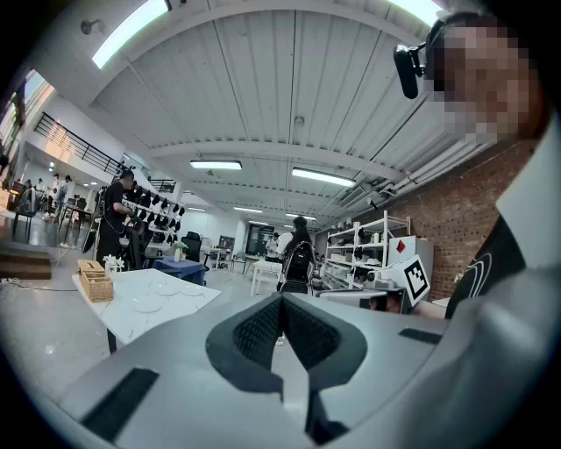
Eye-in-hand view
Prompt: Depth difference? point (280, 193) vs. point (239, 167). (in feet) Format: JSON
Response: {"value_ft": 5.3}

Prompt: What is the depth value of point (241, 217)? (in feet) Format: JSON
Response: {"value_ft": 16.2}

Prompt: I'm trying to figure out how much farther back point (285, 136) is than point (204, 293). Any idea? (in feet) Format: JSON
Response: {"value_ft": 3.8}

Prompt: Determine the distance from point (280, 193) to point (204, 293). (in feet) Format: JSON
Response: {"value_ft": 11.9}

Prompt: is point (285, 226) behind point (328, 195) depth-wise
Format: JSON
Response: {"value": true}

